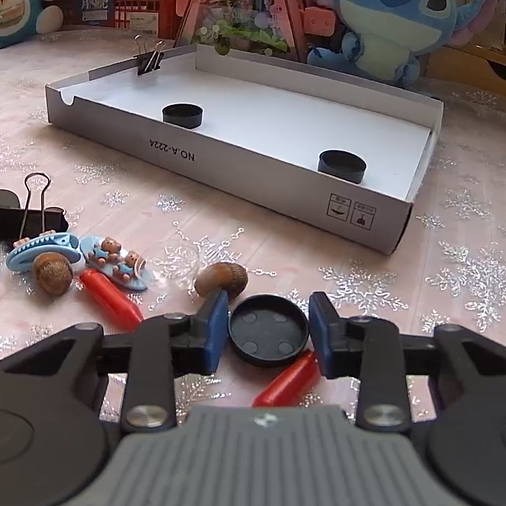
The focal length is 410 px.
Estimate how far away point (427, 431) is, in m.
0.052
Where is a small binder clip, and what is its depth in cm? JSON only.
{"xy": [149, 58], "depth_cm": 40.8}
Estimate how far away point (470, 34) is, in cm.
44.1
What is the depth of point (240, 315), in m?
0.157
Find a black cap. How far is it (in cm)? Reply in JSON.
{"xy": [268, 330], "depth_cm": 15.2}
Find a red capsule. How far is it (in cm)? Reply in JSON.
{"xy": [287, 379], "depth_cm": 14.5}
